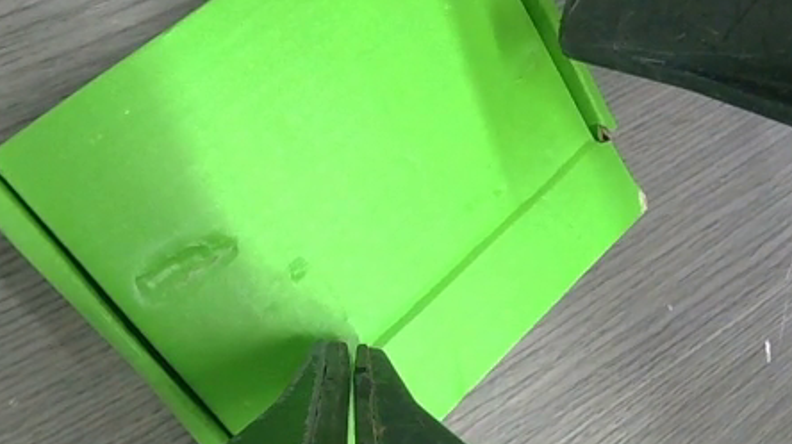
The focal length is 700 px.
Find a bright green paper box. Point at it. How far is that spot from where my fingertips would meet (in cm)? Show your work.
Where the fingertips would meet: at (348, 360), depth ≈ 14.9 cm
Bright green paper box: at (359, 150), depth ≈ 15.1 cm
Forward = object depth − fingertip depth = 15.1 − 14.9 = 0.2 cm
Right of the fingertips ≈ 0.2 cm
Down from the fingertips ≈ -4.5 cm
Straight-line distance = √(forward² + right² + down²) = √(0.2² + 0.2² + (-4.5)²) = 4.5 cm
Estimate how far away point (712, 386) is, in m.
0.24
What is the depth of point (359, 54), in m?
0.15
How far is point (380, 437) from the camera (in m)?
0.09
